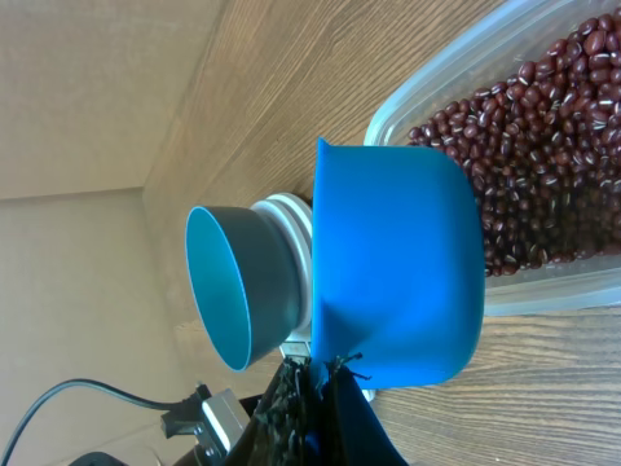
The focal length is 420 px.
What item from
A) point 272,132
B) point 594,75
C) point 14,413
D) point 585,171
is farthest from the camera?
point 14,413

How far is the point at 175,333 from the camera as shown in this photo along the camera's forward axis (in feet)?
3.689

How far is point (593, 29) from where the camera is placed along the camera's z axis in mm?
155

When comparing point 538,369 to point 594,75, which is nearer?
point 594,75

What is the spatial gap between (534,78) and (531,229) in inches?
2.78

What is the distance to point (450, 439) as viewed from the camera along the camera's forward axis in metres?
0.322

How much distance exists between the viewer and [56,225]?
3.359 ft

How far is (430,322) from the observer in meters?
0.100

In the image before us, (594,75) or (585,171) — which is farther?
(585,171)

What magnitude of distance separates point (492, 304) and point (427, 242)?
10.3 cm

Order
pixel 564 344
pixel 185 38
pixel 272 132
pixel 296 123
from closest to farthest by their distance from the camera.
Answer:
pixel 564 344
pixel 296 123
pixel 272 132
pixel 185 38

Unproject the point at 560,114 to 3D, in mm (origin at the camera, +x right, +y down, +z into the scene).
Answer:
(111, -53, 181)

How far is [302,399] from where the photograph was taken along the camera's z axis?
0.073m

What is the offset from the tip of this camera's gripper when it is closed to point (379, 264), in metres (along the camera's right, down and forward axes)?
(0.014, -0.027, 0.006)

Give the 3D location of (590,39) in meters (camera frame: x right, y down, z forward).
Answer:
(0.107, -0.074, 0.155)

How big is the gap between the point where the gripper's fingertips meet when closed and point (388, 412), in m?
0.325

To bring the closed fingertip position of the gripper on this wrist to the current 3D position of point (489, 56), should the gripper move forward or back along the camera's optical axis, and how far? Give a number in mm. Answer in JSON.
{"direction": "forward", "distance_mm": 84}

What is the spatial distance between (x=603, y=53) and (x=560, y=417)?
0.201 metres

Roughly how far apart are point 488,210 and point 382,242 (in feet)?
0.438

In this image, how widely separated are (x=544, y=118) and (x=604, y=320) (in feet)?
0.361

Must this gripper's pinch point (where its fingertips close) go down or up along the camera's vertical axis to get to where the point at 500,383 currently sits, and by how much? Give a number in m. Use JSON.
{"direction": "down", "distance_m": 0.066}

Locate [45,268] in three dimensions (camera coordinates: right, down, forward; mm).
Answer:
(-619, 83, 1000)

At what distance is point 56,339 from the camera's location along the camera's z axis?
994 millimetres

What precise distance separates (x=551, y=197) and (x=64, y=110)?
71.1 centimetres

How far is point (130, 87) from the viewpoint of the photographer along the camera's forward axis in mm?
650

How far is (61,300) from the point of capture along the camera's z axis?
1009mm

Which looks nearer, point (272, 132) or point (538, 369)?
point (538, 369)
